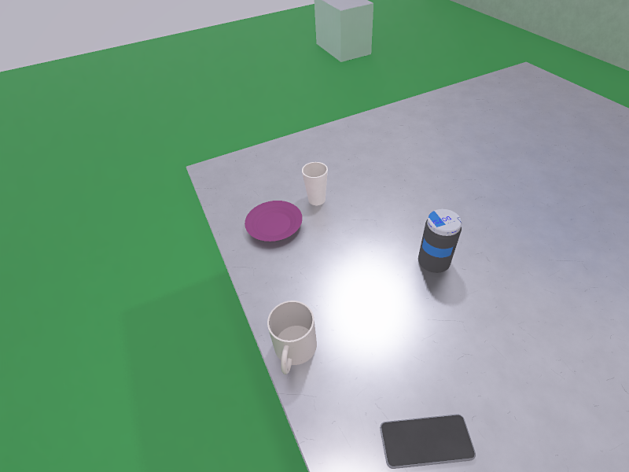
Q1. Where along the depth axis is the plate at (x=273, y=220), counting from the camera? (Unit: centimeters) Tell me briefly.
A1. 99.3 cm or so.

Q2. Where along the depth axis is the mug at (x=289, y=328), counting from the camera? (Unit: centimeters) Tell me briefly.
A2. 77.5 cm or so.

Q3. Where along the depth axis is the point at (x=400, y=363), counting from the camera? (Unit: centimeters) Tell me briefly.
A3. 71.5 cm or so.

